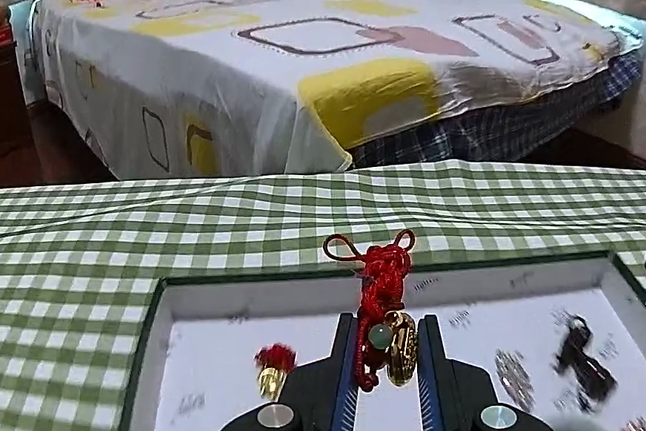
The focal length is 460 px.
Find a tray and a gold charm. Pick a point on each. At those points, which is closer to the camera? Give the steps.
Tray: at (501, 315), depth ≈ 31.3 cm
Gold charm: at (403, 349), depth ≈ 11.1 cm
Comparison: 11.1 < 31.3
Closer to the camera: gold charm
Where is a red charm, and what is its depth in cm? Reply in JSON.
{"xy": [387, 265], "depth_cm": 13.1}
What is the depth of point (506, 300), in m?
0.33
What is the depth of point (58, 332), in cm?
25.8
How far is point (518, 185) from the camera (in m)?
0.51
